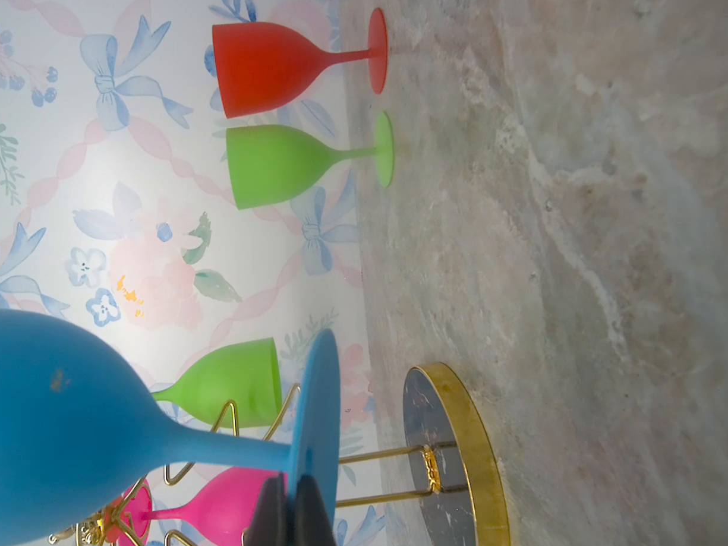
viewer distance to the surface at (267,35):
374 millimeters
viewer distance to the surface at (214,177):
639 millimeters
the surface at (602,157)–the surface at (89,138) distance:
710 millimeters
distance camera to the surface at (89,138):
590 millimeters
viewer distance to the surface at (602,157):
166 millimeters
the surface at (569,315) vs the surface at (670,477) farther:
The surface at (569,315)
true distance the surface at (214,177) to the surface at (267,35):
316 millimeters
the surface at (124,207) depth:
616 millimeters
